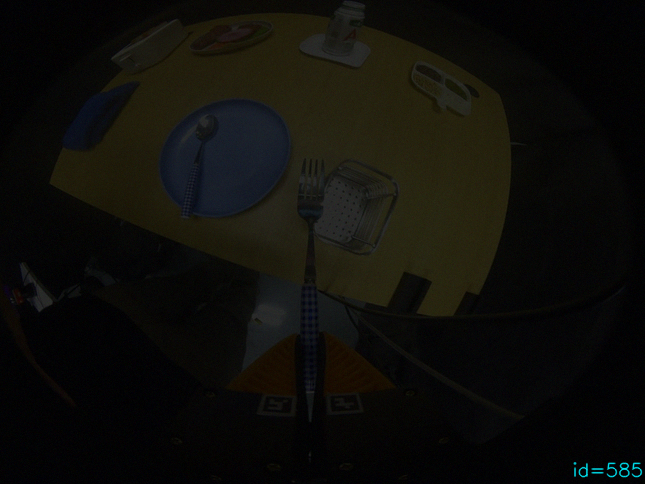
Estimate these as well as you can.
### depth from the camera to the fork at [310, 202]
approx. 20.9 centimetres

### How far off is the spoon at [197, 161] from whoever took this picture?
approx. 26.8 centimetres

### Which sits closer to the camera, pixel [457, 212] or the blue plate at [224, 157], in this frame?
the blue plate at [224, 157]

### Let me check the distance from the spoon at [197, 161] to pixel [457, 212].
approx. 45.2 centimetres

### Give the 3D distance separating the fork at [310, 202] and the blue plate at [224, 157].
approx. 18.7 centimetres

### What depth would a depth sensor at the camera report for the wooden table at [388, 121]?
approx. 32.1 centimetres

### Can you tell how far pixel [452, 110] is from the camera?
approx. 33.4 centimetres

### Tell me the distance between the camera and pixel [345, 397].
approx. 6.2 centimetres

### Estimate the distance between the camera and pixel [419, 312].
approx. 37.3 centimetres

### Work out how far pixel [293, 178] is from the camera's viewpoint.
approx. 31.4 centimetres

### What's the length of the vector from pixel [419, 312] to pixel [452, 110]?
approx. 49.8 centimetres

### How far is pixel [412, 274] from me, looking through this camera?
approx. 34.5 centimetres

